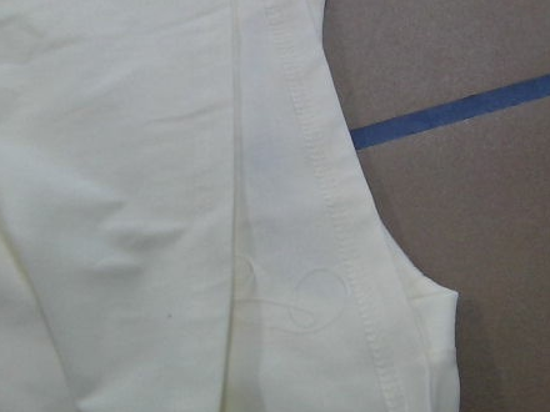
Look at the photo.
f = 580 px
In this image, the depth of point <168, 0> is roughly 302 mm.
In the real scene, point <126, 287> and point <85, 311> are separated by 19 mm, point to point.
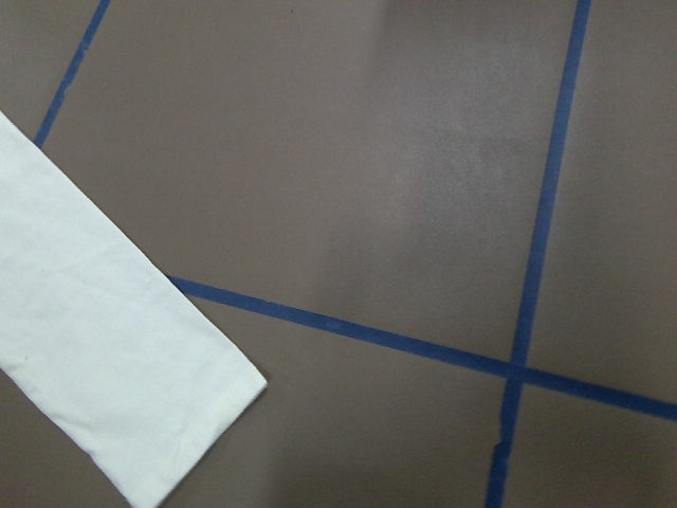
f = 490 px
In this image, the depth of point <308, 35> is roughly 363 mm.
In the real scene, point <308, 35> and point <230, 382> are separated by 253 mm, point to point.
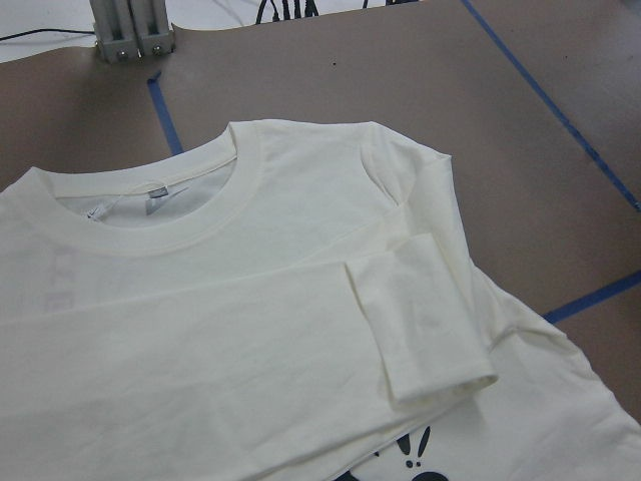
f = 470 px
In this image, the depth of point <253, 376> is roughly 318 mm.
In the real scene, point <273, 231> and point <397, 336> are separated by 127 mm, point to point.
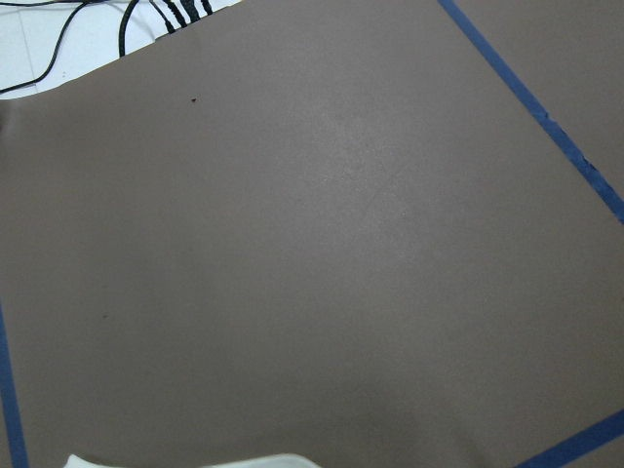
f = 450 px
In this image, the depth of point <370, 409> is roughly 256 mm.
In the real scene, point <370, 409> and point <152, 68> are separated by 316 mm, point to point.
